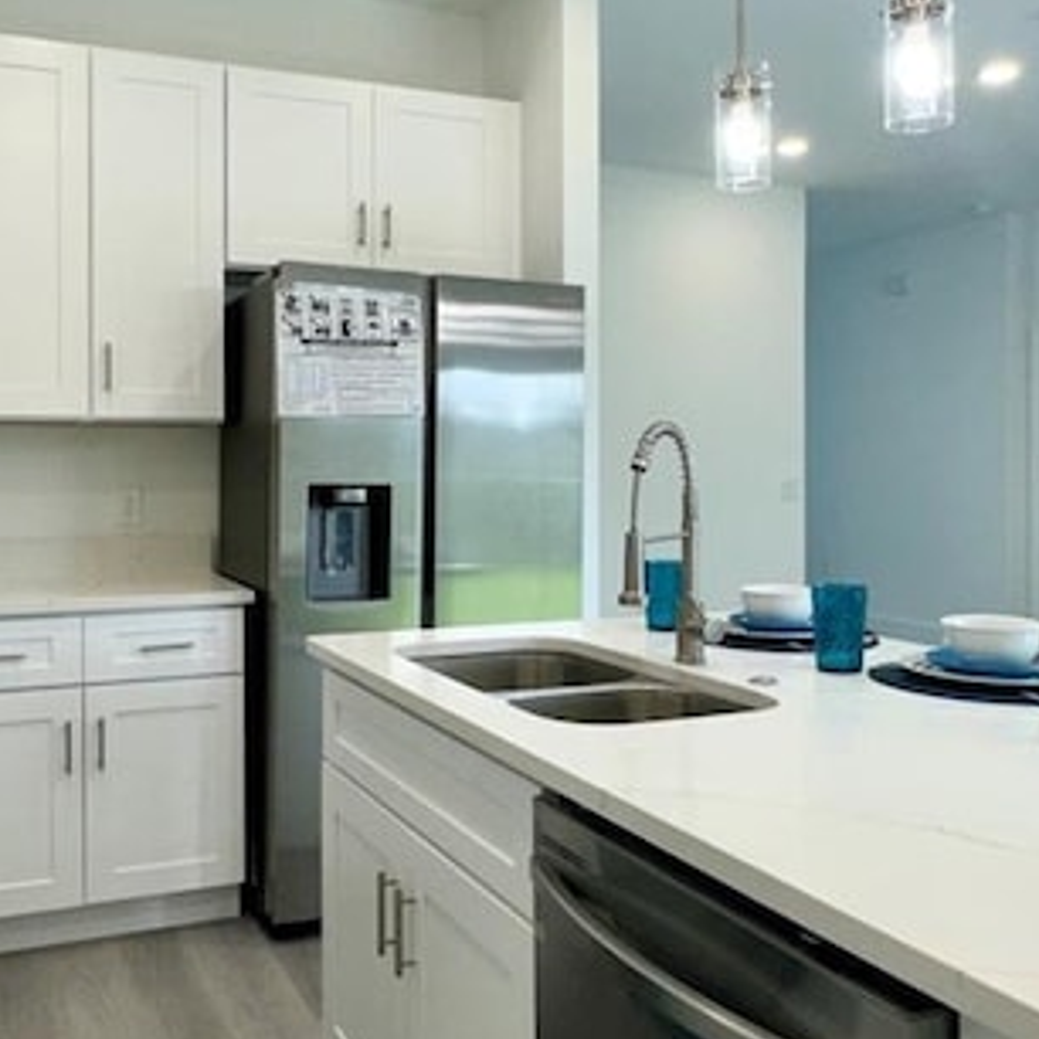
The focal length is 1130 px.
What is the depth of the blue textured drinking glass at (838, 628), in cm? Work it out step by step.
Endpoints: (841, 581), (842, 676)
Real size ≈ 15.7 cm
Apparent size = √((842 − 841)² + (676 − 581)²) = 95 px
Distance from the camera = focal length × real size ÷ apparent size = 1130 × 15.7 ÷ 95 = 186.7 cm
